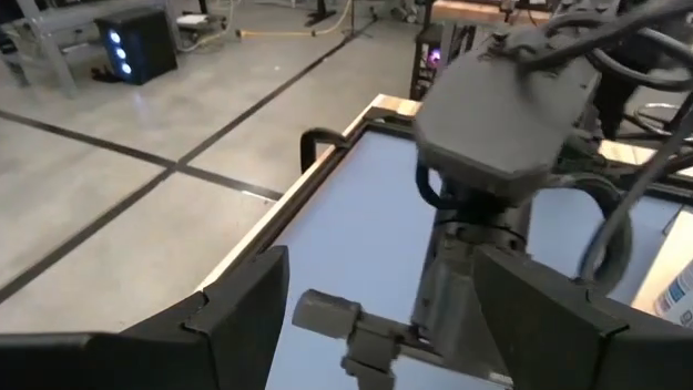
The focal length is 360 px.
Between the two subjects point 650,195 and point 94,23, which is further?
point 94,23

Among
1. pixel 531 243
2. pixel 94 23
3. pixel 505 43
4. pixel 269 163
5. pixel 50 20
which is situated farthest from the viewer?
pixel 94 23

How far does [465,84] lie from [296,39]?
149.33 inches

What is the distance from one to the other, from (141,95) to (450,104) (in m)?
2.92

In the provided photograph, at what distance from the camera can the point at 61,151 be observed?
2.01 metres

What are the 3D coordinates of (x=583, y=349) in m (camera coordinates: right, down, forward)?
(0.042, 0.028, 0.062)

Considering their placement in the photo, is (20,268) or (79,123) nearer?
(20,268)

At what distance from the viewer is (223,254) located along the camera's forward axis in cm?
146.1

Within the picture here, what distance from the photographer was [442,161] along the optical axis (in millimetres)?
159

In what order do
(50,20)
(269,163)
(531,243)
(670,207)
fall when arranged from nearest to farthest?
(531,243), (670,207), (269,163), (50,20)

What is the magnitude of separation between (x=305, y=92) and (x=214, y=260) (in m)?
1.61

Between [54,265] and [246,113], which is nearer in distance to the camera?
[54,265]

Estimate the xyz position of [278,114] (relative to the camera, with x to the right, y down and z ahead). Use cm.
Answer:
(-45.0, -53.4, 239.6)

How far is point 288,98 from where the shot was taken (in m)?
2.59

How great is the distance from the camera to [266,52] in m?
3.31

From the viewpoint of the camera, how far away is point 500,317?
0.09 meters

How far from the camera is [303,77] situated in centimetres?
288.5

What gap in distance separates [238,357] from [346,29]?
13.529ft

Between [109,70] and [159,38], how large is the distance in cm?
44.2

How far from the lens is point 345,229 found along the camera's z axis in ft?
1.81

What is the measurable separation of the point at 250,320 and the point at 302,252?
45.2 centimetres

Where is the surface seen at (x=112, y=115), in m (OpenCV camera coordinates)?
(-1.526, -0.517, 2.333)

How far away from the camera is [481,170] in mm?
151
